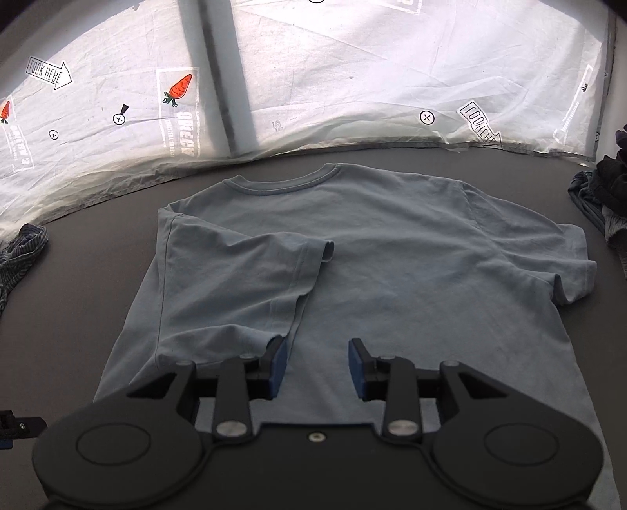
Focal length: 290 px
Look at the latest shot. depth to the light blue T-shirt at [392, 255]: 31 centimetres
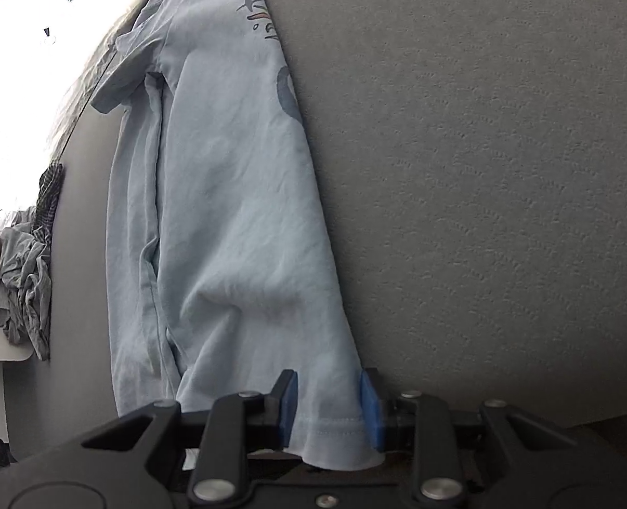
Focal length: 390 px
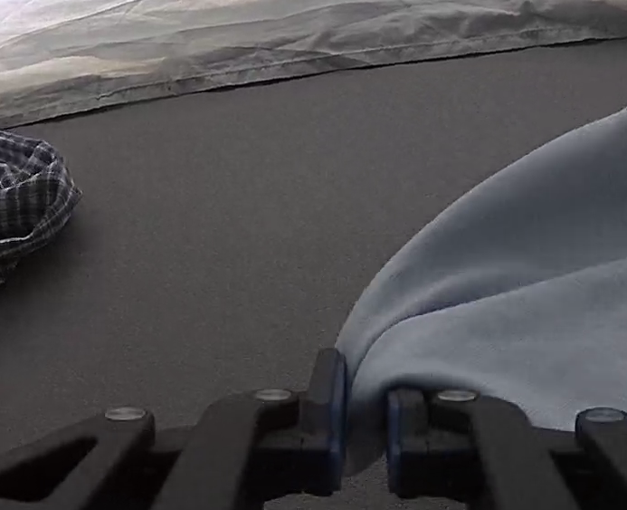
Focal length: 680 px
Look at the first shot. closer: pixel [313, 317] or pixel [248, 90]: Pixel [313, 317]
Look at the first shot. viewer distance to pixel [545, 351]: 21 centimetres
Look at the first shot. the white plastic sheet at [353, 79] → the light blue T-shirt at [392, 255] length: 31 centimetres
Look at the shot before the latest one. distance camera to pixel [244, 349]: 19 centimetres
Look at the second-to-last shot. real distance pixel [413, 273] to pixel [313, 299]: 5 centimetres
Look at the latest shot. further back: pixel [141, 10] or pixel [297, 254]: Pixel [141, 10]
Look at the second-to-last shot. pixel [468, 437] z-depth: 8 centimetres
